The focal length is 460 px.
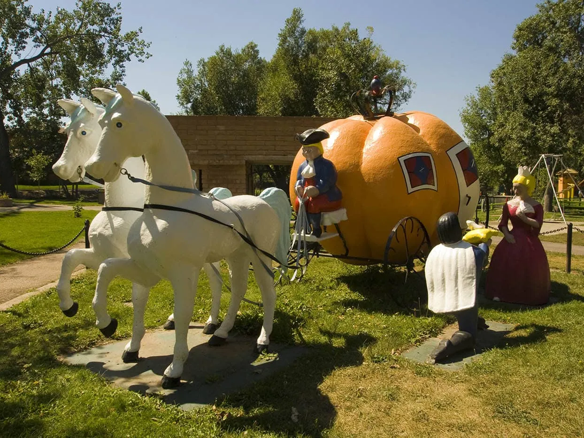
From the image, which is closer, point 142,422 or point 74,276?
point 142,422

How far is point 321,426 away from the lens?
3384mm

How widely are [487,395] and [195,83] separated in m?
40.2

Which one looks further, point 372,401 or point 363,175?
point 363,175

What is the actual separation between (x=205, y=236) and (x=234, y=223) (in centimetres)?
44

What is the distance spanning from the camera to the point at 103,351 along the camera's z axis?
496 cm

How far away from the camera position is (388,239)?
614 centimetres

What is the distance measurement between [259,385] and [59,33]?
33737mm

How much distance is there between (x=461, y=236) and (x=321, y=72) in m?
24.1

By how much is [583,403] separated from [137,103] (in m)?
4.30

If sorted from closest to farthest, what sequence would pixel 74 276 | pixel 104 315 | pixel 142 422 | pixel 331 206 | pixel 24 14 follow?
1. pixel 142 422
2. pixel 104 315
3. pixel 331 206
4. pixel 74 276
5. pixel 24 14

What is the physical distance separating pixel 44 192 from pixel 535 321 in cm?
3831

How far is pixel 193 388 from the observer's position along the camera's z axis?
399cm

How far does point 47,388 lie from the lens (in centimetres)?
390

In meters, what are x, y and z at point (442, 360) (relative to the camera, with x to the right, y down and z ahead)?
(1.52, 1.43, 4.60)

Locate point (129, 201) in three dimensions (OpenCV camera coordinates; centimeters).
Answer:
(-165, -18, 465)

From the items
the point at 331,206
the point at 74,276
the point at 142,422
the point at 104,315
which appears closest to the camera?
the point at 142,422

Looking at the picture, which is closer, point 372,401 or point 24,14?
point 372,401

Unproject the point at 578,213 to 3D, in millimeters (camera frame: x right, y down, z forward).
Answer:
(16553, -300, 26351)

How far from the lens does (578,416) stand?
3.39 meters

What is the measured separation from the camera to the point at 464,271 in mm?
4704

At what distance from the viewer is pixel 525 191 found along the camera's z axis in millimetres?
6495

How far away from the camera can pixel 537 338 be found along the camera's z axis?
5.11 meters
